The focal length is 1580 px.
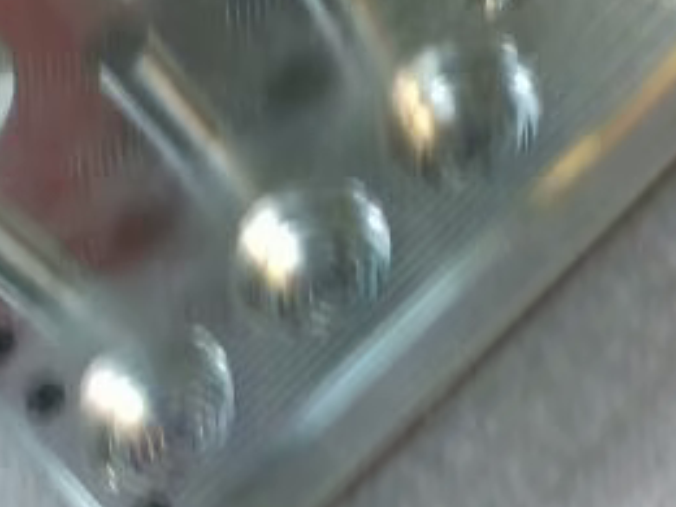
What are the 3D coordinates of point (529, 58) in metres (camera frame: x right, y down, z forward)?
(0.047, -0.048, 0.387)

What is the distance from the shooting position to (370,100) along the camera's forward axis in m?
0.40

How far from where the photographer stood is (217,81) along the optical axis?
0.41m

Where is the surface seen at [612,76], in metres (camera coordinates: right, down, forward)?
(0.065, -0.042, 0.377)

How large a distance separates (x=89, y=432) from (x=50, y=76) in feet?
0.35

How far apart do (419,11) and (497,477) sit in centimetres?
12.0

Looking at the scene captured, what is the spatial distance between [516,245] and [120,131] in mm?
111

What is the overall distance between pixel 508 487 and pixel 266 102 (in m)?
0.12

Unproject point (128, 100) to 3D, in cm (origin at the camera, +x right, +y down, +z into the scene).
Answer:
(-5.0, -3.7, 38.2)

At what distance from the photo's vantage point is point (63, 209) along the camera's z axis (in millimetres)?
411

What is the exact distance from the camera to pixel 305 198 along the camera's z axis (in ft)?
1.28

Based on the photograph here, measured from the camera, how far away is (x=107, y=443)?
0.38m

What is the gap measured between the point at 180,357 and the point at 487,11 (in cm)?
11.5

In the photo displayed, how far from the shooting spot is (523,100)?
0.38m

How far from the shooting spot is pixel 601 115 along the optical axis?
0.37 metres

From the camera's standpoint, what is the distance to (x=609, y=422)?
1.311 feet

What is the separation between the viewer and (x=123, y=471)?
371 mm

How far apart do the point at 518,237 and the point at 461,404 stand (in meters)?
0.06
